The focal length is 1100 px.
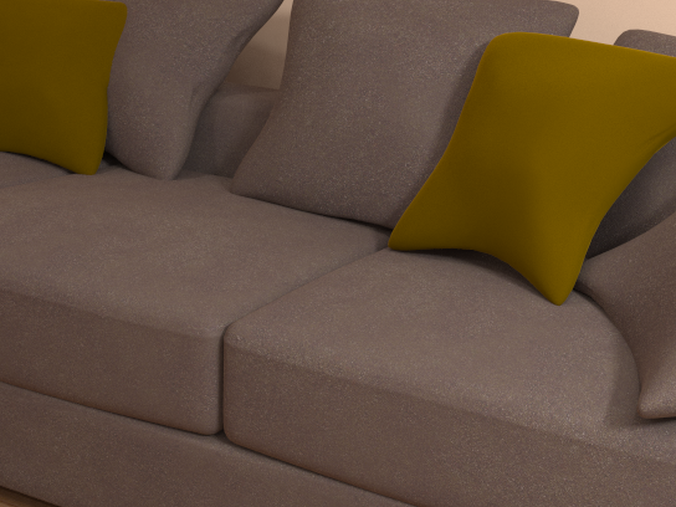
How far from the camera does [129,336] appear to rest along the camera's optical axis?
2.11 metres

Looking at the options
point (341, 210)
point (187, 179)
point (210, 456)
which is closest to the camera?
point (210, 456)

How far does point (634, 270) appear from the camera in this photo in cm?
197

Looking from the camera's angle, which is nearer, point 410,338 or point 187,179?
point 410,338

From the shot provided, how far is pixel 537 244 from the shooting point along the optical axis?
6.92ft

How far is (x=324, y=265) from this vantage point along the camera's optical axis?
2.37 m

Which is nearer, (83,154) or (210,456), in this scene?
(210,456)

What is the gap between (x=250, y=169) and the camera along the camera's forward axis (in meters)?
2.83

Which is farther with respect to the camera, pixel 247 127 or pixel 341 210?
pixel 247 127

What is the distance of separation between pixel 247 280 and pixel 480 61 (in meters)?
0.74

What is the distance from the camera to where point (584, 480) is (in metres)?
1.70

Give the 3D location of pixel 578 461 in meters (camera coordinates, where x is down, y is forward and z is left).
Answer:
(0.33, 1.70, -0.38)

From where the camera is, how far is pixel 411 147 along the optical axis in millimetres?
2528

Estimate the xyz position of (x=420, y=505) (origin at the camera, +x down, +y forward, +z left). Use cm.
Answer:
(43, 188, -14)

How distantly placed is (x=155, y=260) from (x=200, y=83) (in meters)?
0.91

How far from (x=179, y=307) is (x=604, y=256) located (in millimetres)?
816

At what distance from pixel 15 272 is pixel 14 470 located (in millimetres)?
440

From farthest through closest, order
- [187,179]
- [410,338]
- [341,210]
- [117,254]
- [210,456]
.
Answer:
[187,179]
[341,210]
[117,254]
[210,456]
[410,338]

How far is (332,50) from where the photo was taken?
2689 mm

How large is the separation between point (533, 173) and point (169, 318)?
74 cm

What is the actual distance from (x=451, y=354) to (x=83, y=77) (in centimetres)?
163

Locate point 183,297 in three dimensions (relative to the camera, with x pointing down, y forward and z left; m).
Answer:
(0.08, 2.12, 0.29)

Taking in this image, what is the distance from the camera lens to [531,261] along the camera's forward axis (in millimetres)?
2119
